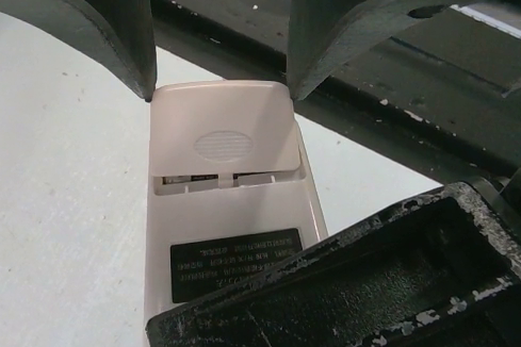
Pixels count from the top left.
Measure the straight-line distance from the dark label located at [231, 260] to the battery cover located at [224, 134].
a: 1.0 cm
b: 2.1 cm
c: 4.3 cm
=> c: 4.3 cm
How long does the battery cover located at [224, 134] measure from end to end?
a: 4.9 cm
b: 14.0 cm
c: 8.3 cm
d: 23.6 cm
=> a: 4.9 cm
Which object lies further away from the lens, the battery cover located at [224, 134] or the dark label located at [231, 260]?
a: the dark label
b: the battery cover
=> b: the battery cover
